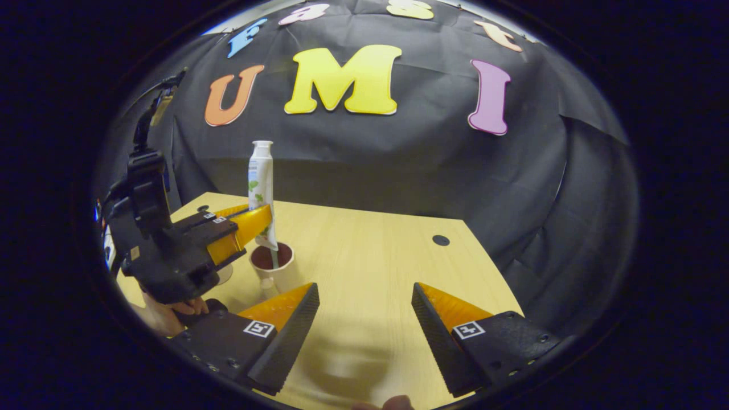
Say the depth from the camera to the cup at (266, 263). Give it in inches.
approximately 11.8 inches
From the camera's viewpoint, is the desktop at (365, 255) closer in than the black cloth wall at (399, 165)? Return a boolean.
true
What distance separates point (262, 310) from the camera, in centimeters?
approximately 8.8 centimeters
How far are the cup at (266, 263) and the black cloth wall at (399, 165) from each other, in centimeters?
approximately 46.1 centimeters
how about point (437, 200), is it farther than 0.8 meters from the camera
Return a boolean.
false
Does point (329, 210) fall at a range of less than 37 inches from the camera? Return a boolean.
true
